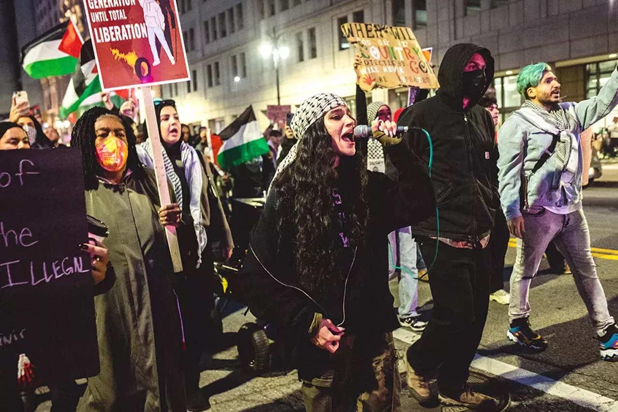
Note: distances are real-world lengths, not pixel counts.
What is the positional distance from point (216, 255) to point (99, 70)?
1.95 m

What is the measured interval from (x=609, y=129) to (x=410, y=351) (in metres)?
20.4

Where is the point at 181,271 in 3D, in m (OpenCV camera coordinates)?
(-0.83, 0.43, 3.81)

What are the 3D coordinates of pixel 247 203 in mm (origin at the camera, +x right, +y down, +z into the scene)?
(-638, -23, 6105)

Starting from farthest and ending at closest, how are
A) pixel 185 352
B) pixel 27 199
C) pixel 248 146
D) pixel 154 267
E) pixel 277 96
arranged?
pixel 277 96 → pixel 248 146 → pixel 185 352 → pixel 154 267 → pixel 27 199

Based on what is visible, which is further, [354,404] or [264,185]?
[264,185]

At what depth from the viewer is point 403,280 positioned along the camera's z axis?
5.53 meters

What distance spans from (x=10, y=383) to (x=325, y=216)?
1.32m

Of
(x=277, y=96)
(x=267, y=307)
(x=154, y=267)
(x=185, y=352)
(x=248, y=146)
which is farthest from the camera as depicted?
(x=277, y=96)

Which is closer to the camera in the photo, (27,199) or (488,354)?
(27,199)

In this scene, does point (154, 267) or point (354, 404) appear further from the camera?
point (154, 267)

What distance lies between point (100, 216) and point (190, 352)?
1.49 metres

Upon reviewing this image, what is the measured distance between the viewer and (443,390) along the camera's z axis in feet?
12.0

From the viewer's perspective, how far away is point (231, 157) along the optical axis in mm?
8648

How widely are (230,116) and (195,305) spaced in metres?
45.1

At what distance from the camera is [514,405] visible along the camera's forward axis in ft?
12.0

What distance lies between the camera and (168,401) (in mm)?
3205

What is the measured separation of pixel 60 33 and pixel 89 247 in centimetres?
793

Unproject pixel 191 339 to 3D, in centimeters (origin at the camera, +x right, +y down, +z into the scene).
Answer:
(-84, 96, 421)

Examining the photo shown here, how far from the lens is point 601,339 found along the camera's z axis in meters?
4.28

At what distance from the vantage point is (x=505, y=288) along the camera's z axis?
647cm

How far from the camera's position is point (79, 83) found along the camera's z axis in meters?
8.20

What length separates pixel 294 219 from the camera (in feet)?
8.26
